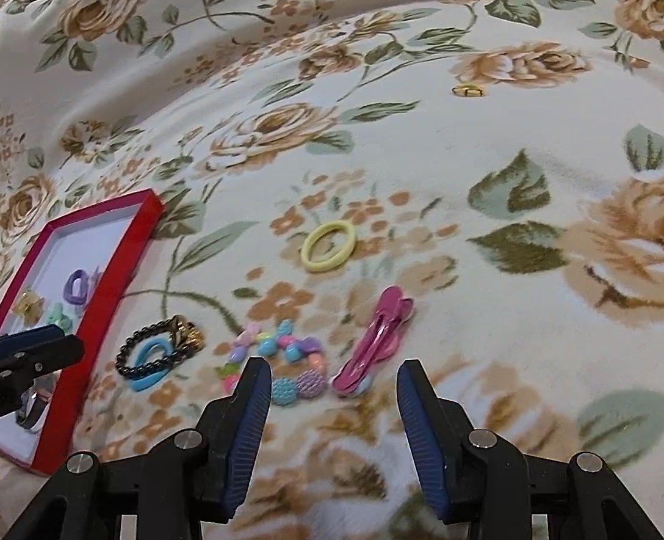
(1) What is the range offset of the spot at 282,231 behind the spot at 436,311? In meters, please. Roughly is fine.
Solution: 0.09 m
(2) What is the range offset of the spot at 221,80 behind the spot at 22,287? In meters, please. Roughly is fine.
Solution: 0.16 m
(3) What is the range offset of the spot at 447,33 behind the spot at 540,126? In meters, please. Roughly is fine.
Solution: 0.16 m
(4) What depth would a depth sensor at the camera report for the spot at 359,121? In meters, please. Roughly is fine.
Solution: 0.32 m
